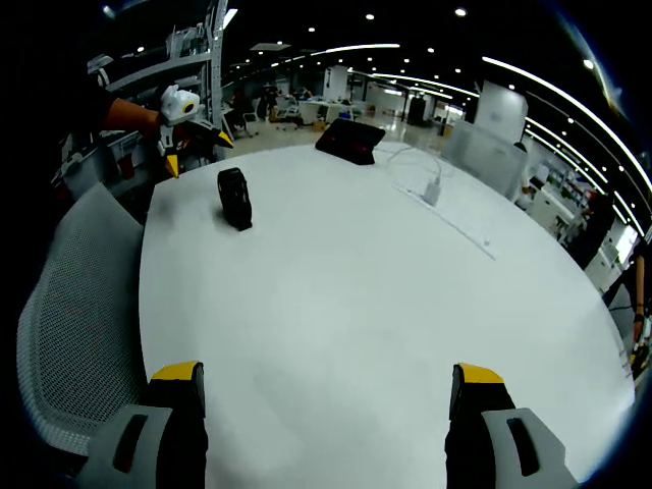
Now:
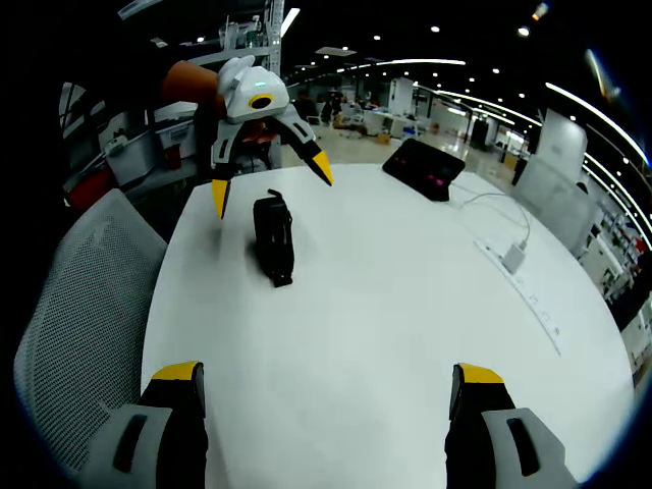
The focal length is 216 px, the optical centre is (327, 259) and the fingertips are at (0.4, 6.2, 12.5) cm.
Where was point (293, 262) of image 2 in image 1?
[251, 212]
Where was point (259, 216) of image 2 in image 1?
[222, 182]
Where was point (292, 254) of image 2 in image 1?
[250, 208]
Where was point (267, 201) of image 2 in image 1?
[227, 171]
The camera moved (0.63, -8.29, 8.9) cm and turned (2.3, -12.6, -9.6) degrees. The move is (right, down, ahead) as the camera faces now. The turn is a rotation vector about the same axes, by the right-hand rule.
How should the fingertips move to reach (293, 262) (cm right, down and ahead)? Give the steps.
In image 1: (251, 212)
Lens distortion: too large to triangulate
Depth ≈ 27.3 cm
Right of the camera = (x - centre x) · depth / focal length = (293 - 327) · 27.3 / 216 = -4.3 cm
Down from the camera = (y - centre y) · depth / focal length = (262 - 259) · 27.3 / 216 = 0.4 cm
Offset = (right, down, depth) - fingertips = (-4.3, 0.4, 27.3) - (0.4, 6.2, 12.5) = (-4.7, -5.8, 14.8) cm
Would closing now pinch that exact spot? no
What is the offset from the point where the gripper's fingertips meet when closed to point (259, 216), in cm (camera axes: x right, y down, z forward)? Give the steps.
In image 1: (222, 182)
Lens distortion: too large to triangulate
Depth ≈ 25.2 cm
Right of the camera ≈ -8.4 cm
Down from the camera ≈ -5.3 cm
Offset = (right, down, depth) - fingertips = (-8.4, -5.3, 25.2) - (0.4, 6.2, 12.5) = (-8.8, -11.5, 12.7) cm
Would closing now pinch that exact spot? no
